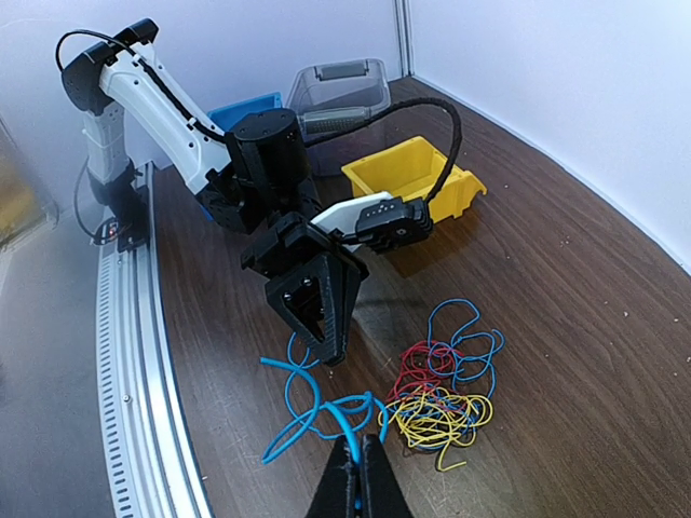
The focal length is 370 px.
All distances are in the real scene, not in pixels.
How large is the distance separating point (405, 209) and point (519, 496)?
293 mm

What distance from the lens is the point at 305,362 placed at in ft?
1.34

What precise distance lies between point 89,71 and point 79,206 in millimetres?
600

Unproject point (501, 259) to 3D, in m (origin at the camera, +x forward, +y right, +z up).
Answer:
(0.466, 0.203, -0.004)

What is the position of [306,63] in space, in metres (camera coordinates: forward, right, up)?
(0.817, -0.111, 0.479)

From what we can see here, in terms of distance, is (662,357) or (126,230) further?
(126,230)

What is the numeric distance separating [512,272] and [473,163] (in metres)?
0.24

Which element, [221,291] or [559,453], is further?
[221,291]

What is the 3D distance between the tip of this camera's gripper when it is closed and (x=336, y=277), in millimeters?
184

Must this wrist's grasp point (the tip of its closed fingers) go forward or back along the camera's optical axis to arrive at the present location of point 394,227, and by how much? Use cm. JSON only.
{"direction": "forward", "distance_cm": 17.1}

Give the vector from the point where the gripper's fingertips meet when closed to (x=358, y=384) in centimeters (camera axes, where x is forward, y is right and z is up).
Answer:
(29.1, 0.7, -8.5)

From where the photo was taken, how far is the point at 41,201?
2.205ft

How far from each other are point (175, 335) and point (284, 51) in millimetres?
679

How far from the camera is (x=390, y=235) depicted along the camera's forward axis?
274mm

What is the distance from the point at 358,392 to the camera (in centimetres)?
37.6

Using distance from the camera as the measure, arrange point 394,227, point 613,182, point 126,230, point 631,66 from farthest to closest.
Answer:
1. point 126,230
2. point 613,182
3. point 631,66
4. point 394,227

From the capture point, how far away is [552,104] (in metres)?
0.56

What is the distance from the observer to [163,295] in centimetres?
50.5

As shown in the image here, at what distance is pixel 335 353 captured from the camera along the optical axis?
24.6 centimetres

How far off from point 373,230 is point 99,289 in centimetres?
52.7

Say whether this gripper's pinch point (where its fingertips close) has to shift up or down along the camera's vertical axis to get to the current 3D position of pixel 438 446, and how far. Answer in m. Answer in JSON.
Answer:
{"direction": "down", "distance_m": 0.124}

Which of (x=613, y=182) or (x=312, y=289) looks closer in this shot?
(x=312, y=289)

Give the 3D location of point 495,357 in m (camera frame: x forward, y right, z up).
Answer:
(0.378, 0.161, -0.113)

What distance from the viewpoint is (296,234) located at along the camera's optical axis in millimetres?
266

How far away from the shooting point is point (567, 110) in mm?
537

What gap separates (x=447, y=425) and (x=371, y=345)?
0.13 metres

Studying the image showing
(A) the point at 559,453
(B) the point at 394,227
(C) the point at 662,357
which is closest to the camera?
(B) the point at 394,227
